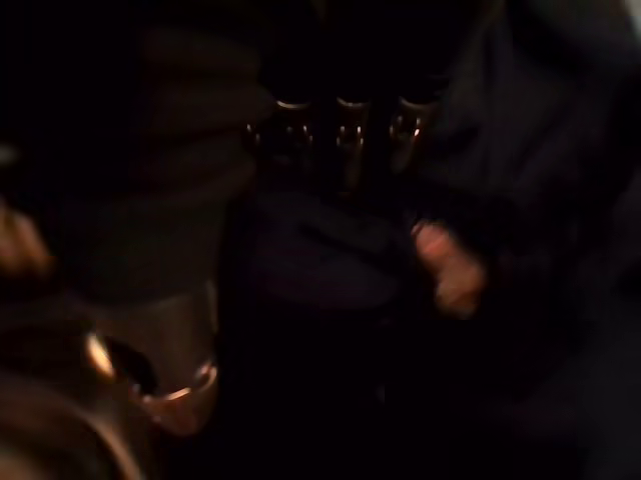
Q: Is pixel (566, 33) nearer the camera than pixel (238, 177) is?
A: no
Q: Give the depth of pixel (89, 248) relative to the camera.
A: Along the camera's viewing axis, pixel (89, 248) is 6.5 cm out.
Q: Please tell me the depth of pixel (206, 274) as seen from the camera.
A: The depth of pixel (206, 274) is 7.2 cm.
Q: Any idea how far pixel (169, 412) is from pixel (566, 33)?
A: The Euclidean distance from pixel (169, 412) to pixel (566, 33) measures 17.8 cm.
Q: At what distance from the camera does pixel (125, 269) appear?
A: From the lens, pixel (125, 269) is about 6.7 cm away.
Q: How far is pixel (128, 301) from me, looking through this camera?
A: Relative to the camera, pixel (128, 301) sits at a depth of 6.8 cm.
